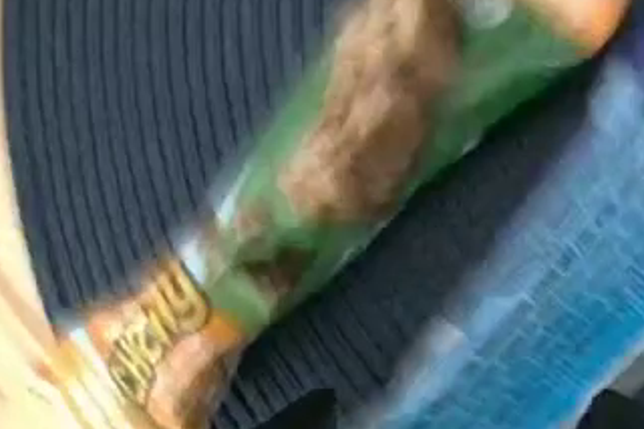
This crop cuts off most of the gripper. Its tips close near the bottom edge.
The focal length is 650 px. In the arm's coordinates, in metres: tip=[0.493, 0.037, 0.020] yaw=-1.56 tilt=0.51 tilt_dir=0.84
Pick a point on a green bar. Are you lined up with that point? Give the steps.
Green bar: at (339, 192)
Where the gripper would land: (482, 409)
Gap right in the picture ≈ -0.024 m
Gap up in the picture ≈ 0.039 m
Picture right, in the arm's axes = (cos(yaw), sin(yaw)) = (cos(-1.56), sin(-1.56)) = (0.011, -1.000)
Picture up, in the arm's axes = (-sin(yaw), cos(yaw)) = (1.000, 0.011)
Move = gap right * picture right + gap up * picture up = -0.024 * (0.011, -1.000) + 0.039 * (1.000, 0.011) = (0.039, 0.024) m
Target = tip + move = (0.493, 0.037) + (0.039, 0.024) = (0.532, 0.061) m
Length of the move = sqrt(0.039^2 + 0.024^2) = 0.046 m
Lined up (within 0.02 m)? 0.046 >= 0.02, so no
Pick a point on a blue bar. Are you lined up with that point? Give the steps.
Blue bar: at (562, 373)
Where the gripper would land: (482, 409)
Gap right in the picture ≈ 0.015 m
Gap up in the picture ≈ 0.007 m
Picture right, in the arm's axes = (cos(yaw), sin(yaw)) = (cos(-1.56), sin(-1.56)) = (0.011, -1.000)
Picture up, in the arm's axes = (-sin(yaw), cos(yaw)) = (1.000, 0.011)
Move = gap right * picture right + gap up * picture up = 0.015 * (0.011, -1.000) + 0.007 * (1.000, 0.011) = (0.007, -0.015) m
Target = tip + move = (0.493, 0.037) + (0.007, -0.015) = (0.500, 0.022) m
Length of the move = sqrt(0.007^2 + (-0.015)^2) = 0.017 m
Lined up (within 0.02 m)? 0.017 < 0.02, so yes
